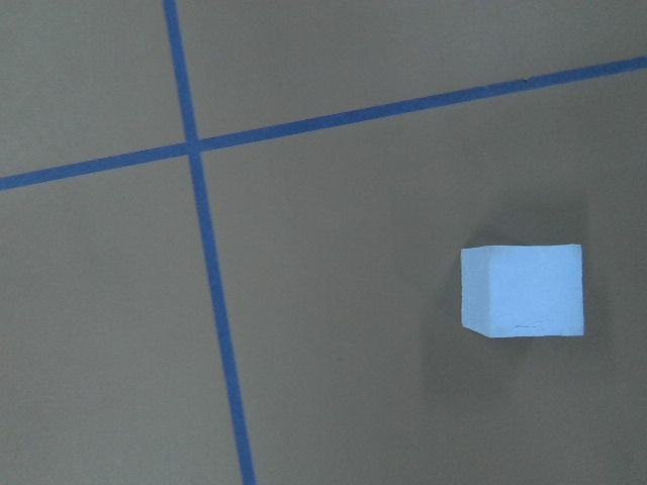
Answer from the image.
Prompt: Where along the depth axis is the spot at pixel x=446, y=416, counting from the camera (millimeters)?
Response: 346

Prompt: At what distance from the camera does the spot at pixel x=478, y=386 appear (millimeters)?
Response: 346

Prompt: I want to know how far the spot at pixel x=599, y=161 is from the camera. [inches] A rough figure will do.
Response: 14

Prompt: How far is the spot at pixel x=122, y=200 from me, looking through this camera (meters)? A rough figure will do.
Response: 0.35

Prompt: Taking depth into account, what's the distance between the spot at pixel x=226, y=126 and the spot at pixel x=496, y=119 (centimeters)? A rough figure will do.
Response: 20

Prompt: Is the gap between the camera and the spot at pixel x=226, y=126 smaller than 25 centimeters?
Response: No

